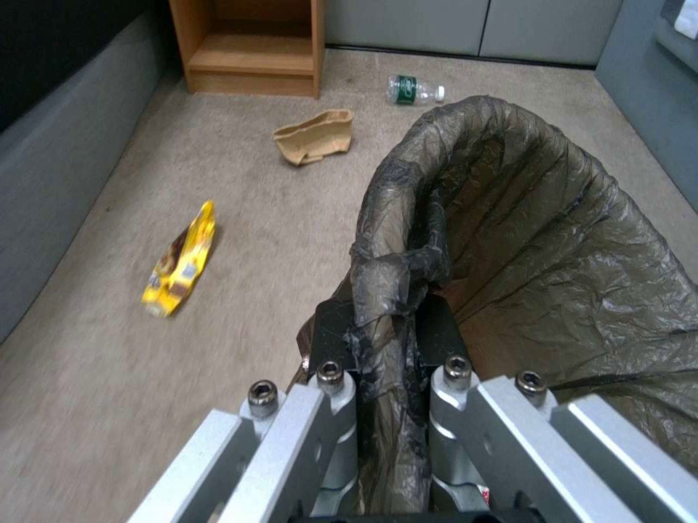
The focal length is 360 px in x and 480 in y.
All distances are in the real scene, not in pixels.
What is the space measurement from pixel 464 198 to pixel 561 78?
1.347 meters

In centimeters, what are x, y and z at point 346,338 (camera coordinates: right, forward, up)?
(0.0, 11.3, -1.7)

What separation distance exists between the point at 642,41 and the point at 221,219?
1.253 meters

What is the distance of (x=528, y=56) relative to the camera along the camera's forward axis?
4.189 ft

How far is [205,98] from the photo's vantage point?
106.7cm

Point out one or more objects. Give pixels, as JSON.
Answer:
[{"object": "trash bin", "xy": [553, 240]}]

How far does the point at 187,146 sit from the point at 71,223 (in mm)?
302

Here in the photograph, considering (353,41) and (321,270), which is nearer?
(321,270)

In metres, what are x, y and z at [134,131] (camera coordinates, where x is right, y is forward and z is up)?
(-0.575, 0.953, 0.270)

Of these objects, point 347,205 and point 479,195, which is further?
point 347,205

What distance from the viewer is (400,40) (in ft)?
4.198

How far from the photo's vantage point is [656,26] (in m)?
0.957

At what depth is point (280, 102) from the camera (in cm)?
106.6

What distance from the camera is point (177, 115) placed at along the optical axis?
100.8 cm

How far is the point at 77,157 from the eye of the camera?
743 mm

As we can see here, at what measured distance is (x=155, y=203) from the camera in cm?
79.7

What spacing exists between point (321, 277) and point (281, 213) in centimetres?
17.4

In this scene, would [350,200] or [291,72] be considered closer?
[350,200]
